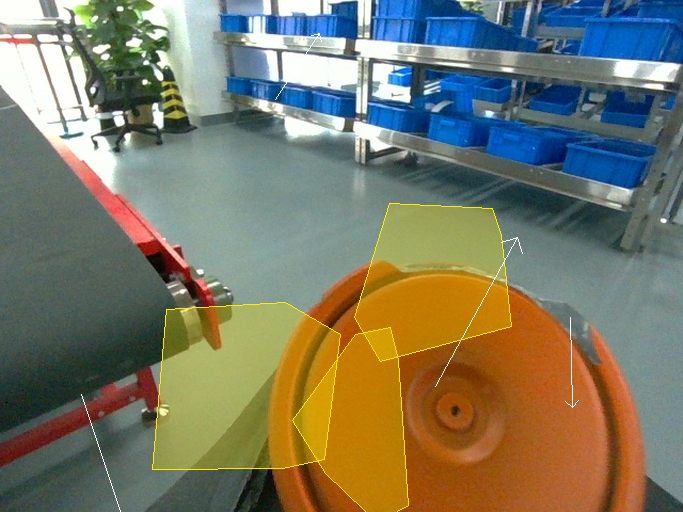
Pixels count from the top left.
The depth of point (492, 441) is 70 millimeters.
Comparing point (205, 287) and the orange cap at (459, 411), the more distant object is point (205, 287).
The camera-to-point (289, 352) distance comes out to 74 millimeters.
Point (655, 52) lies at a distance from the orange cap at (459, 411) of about 2371 millimeters.
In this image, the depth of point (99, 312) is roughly 475 millimeters.
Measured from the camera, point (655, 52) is 1826 millimeters away.
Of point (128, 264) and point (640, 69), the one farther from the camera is point (640, 69).
